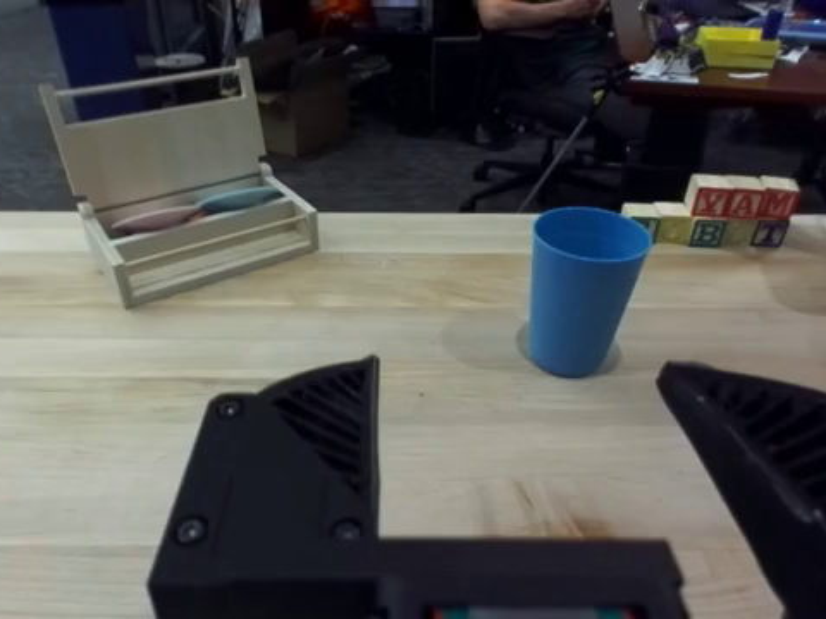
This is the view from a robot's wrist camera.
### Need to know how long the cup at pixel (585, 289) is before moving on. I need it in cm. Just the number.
12.0

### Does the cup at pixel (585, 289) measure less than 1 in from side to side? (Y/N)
N

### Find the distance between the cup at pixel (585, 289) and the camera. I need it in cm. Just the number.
39.6

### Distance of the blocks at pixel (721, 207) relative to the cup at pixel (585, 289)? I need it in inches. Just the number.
11.1

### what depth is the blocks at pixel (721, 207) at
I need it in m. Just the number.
0.587

